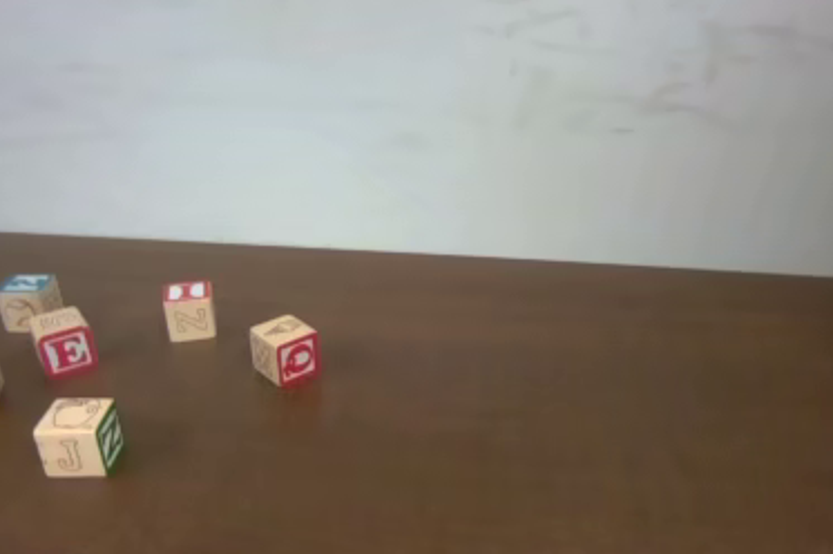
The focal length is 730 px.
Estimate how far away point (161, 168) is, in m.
0.615
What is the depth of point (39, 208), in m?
0.644
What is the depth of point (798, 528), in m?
0.351
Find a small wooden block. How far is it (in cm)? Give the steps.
Pixel: (77, 434)
Edge pixels: (79, 398), (79, 476)
Size in pixels = 476 - 398 = 78 px
Physical size ≈ 4.0 cm
Distance from the camera = focal length × physical size / size in pixels = 730 × 4.0 / 78 = 37.4 cm
